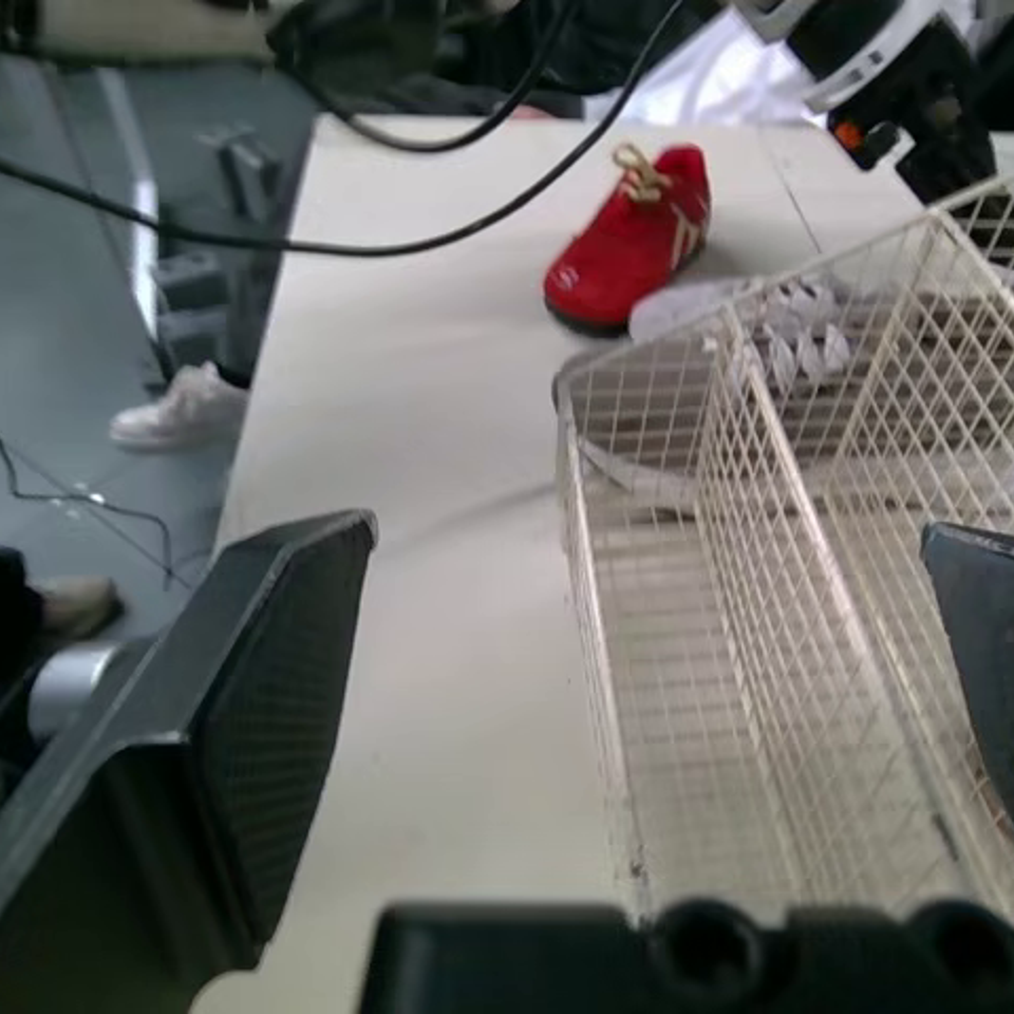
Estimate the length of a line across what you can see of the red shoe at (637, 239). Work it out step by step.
True span ≈ 6.6 cm
Edge pixels: (596, 216), (684, 266)
Apparent span = sqrt((684 - 596)^2 + (266 - 216)^2) = 101 px
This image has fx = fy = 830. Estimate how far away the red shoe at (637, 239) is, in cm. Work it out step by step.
Depth = focal length * true span / apparent span = 830 * 6.6 / 101 = 54.2 cm
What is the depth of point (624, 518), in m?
0.42
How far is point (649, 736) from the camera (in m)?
0.34
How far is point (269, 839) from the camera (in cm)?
7.1
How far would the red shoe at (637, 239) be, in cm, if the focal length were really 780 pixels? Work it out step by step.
Depth = focal length * true span / apparent span = 780 * 6.6 / 101 = 51.0 cm
